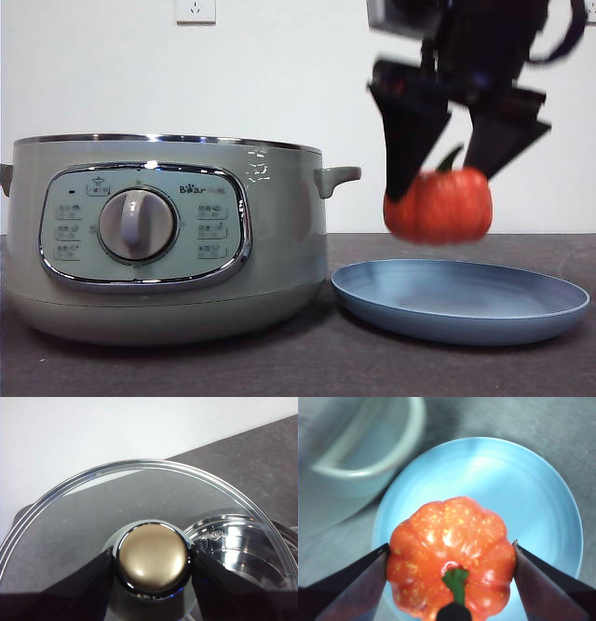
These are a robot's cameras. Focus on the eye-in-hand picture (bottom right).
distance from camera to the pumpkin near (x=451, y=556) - 10.3cm
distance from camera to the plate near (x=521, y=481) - 23.3cm
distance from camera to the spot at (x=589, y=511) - 23.8cm
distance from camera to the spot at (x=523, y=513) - 23.4cm
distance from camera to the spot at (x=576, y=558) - 21.0cm
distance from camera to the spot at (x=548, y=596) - 8.9cm
